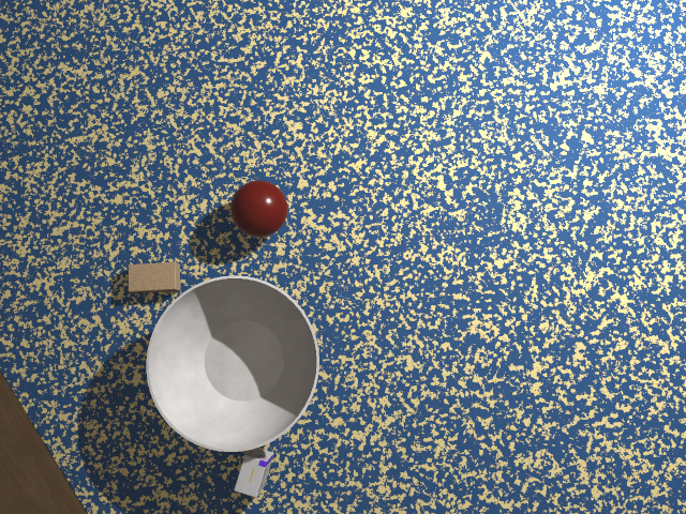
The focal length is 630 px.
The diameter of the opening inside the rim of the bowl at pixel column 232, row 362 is 168 mm.
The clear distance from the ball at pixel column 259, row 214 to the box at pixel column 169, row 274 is 79 mm.
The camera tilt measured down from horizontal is 82°.
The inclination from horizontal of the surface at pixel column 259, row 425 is 54°.
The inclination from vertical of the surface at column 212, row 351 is 89°.
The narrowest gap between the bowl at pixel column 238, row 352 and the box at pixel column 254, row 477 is 9 mm.
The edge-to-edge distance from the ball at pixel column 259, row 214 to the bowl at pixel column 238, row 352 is 54 mm.
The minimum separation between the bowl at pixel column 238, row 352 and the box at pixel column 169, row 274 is 37 mm.
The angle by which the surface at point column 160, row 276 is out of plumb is 90°.
